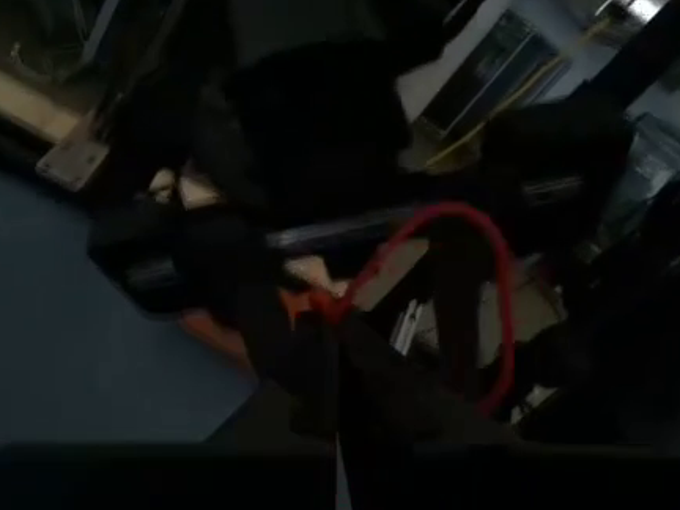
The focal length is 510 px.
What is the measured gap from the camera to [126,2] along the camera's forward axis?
252.4 centimetres

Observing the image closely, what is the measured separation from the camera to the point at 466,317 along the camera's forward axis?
0.163m

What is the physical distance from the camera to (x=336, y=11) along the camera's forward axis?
0.145 m

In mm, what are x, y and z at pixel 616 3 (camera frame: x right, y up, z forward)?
(2045, 1872, 3968)

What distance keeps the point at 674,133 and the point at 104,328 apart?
4.401 metres

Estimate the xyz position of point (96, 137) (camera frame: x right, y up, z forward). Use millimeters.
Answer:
(-301, 145, 602)

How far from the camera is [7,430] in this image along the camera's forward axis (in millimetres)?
326

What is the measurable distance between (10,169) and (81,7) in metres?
2.602

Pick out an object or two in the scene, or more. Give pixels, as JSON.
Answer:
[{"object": "strand", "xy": [331, 303]}]

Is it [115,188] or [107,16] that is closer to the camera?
[115,188]

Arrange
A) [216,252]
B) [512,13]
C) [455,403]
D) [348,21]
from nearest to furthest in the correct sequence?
[455,403] < [348,21] < [216,252] < [512,13]

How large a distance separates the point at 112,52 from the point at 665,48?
2.874 meters

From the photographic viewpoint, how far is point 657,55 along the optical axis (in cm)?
50.4

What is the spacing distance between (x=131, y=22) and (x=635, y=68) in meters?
2.824

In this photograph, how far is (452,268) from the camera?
16.9 centimetres

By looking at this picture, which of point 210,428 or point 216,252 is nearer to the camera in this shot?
point 216,252

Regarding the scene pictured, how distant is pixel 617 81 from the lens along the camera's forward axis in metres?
0.512

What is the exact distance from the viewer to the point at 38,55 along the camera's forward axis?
7.934ft
